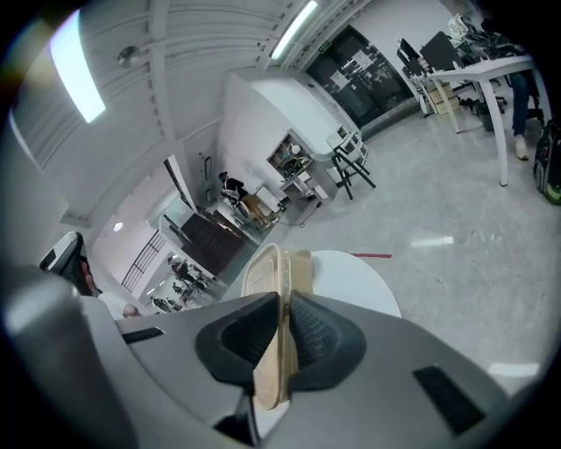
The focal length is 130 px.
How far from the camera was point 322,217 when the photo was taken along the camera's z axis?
212.9 centimetres

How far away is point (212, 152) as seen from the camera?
3.689 meters

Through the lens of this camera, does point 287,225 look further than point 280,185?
No

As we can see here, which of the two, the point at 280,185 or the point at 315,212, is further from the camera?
the point at 280,185

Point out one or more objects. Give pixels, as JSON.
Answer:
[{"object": "table", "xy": [351, 276]}, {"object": "container", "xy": [266, 289]}]

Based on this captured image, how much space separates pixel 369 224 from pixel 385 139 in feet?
8.531

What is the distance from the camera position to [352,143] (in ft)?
7.041

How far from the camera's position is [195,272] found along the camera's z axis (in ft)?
12.427

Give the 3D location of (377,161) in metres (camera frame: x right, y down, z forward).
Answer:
(1.650, -1.158, 1.906)

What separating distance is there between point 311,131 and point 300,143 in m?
0.400

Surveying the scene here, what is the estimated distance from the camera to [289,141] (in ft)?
6.933

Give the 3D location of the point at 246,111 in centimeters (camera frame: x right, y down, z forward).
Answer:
(-72.4, -228.3, 207.4)

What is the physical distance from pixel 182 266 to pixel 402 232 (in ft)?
17.240

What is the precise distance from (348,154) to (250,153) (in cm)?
233.2

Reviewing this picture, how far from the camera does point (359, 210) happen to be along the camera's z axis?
148.3cm

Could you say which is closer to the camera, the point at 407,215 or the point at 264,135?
the point at 407,215

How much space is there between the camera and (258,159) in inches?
118.90

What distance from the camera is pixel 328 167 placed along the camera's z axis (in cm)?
163.6
